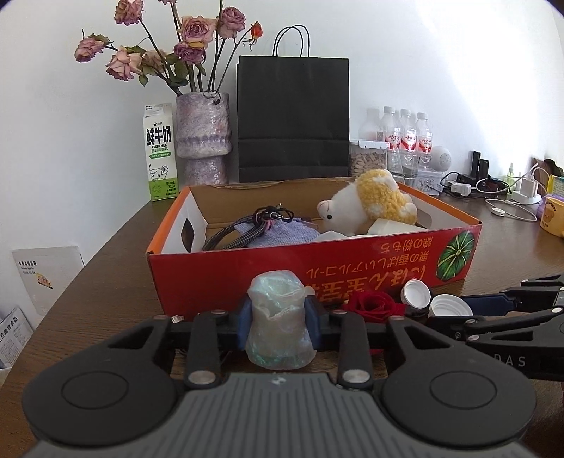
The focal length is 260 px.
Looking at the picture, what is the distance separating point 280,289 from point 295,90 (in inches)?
20.65

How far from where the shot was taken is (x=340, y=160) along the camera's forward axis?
23.12 inches

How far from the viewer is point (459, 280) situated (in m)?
0.256

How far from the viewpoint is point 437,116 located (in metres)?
0.676

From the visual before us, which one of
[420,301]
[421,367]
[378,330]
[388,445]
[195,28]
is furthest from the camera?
[195,28]

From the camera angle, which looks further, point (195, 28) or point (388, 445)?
point (195, 28)

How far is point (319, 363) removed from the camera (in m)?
0.172

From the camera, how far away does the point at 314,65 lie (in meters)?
0.507

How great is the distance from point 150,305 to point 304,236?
18.3 cm

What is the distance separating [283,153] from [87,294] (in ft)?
1.565

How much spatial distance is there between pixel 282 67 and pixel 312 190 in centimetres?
32.4

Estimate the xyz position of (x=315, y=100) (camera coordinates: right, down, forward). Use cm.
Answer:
(8.0, -30.3, 53.5)

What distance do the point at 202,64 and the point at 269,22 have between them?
0.232 meters

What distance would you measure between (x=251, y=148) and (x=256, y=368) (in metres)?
0.485

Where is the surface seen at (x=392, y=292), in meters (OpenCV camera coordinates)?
(0.108, 0.054, 0.232)

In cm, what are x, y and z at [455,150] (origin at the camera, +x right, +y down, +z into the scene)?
(60.7, -29.4, 72.9)

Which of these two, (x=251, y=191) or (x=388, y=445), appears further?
(x=251, y=191)

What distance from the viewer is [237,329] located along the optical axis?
9.5 centimetres

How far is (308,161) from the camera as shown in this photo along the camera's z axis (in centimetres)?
58.6

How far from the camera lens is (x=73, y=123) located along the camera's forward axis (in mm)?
545

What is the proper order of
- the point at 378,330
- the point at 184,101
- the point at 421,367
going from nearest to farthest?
the point at 421,367
the point at 378,330
the point at 184,101

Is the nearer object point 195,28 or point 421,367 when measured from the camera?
point 421,367

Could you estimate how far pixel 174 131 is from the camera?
55.1 cm
